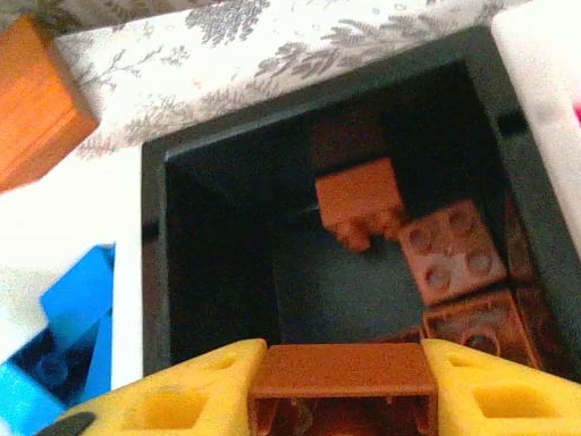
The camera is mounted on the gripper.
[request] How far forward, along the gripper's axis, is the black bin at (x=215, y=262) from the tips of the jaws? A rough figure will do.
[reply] 64 millimetres.
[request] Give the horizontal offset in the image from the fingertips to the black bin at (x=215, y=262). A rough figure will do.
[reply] Left: 44 millimetres.
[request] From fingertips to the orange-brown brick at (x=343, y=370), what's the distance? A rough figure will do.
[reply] 16 millimetres.
